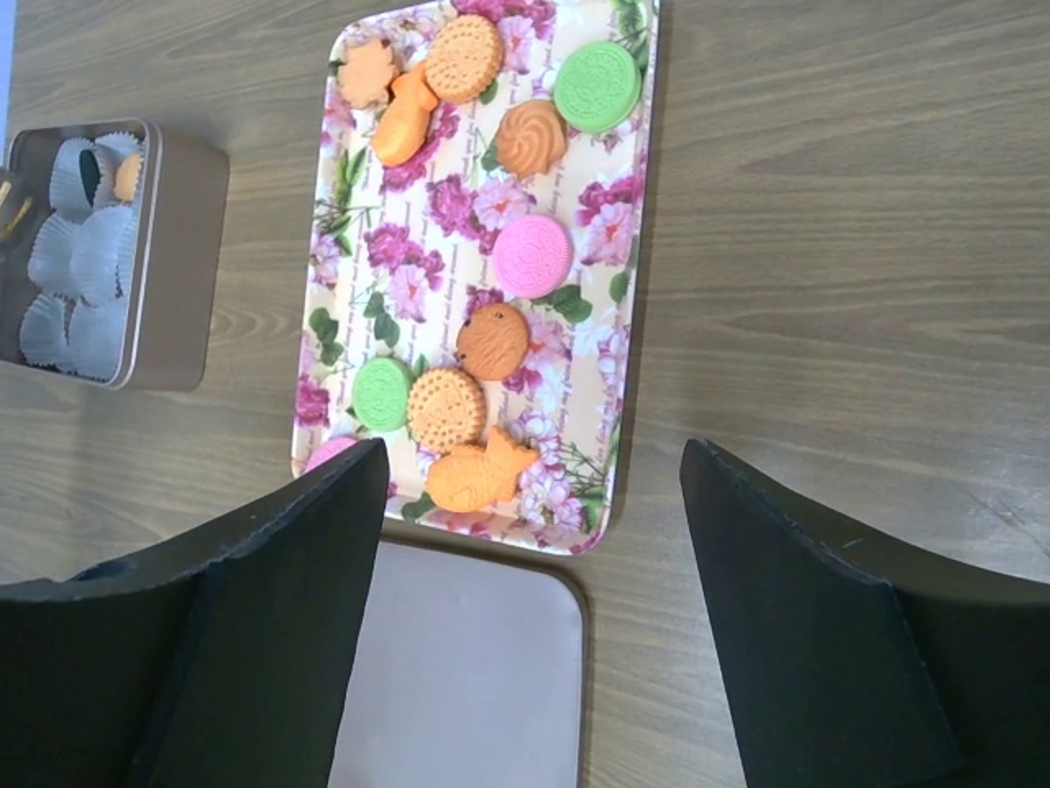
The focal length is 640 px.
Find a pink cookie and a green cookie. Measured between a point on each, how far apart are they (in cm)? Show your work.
Pink cookie: at (534, 247), depth ≈ 33.7 cm
Green cookie: at (599, 77), depth ≈ 31.8 cm
Gap across the image ≈ 8.7 cm
Depth gap = 33.7 − 31.8 = 1.9 cm
Distance = √(gap across the image² + depth gap²) = √(8.7² + 1.9²) = 8.9 cm
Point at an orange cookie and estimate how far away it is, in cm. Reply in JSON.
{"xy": [465, 58], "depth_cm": 35.0}
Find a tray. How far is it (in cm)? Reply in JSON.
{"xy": [402, 237], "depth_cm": 38.2}
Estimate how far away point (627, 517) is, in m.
0.319
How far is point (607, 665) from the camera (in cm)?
32.2
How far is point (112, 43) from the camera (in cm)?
53.5
